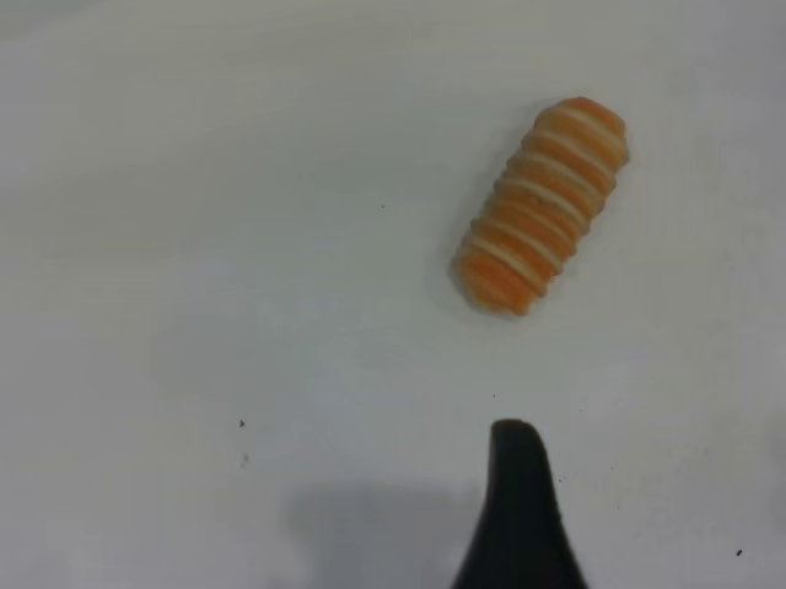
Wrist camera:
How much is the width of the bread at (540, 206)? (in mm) approximately 63 mm
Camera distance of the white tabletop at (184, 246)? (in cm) approximately 48.6 cm
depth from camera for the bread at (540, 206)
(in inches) approximately 17.5 in
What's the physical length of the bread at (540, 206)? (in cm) approximately 14.8 cm
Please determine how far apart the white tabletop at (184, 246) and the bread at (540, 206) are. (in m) approximately 0.227 m
